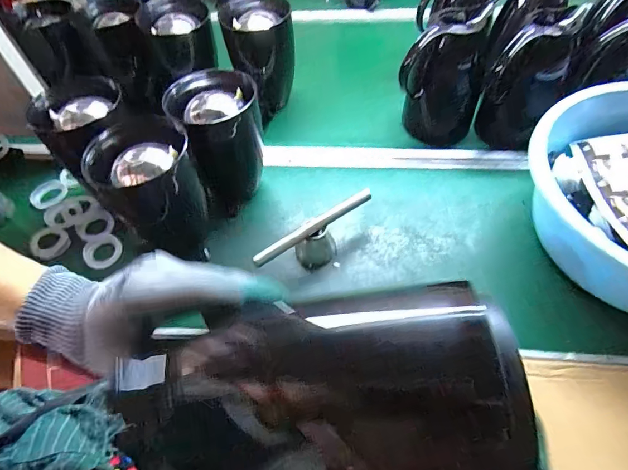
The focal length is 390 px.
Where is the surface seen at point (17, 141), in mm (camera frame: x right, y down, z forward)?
(-605, -190, 795)

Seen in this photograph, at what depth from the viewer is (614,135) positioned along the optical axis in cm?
60.1

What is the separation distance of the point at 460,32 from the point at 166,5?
541mm

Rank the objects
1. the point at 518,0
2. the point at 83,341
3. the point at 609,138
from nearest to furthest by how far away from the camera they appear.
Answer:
the point at 83,341 → the point at 609,138 → the point at 518,0

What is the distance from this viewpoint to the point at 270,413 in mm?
208

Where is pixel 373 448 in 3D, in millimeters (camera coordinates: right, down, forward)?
(30, 106, 194)

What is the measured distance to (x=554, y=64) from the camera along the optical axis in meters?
0.623

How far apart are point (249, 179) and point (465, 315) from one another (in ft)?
1.596

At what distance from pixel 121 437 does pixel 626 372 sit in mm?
555

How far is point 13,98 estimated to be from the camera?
2.367ft

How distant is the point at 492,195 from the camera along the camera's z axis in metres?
0.645

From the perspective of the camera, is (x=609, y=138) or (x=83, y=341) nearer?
(x=83, y=341)

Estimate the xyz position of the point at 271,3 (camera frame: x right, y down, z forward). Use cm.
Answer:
(-8.1, -44.9, 75.4)

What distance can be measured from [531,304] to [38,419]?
0.597 metres

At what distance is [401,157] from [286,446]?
586 millimetres

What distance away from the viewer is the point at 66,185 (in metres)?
0.714

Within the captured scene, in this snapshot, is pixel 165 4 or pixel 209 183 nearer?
pixel 209 183

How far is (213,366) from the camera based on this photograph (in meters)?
0.230

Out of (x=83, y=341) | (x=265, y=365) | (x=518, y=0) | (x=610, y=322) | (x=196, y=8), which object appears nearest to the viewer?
(x=265, y=365)

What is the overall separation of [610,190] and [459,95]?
29.6 cm

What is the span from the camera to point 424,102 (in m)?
0.717

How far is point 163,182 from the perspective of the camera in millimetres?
587

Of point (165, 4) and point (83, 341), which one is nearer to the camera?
point (83, 341)
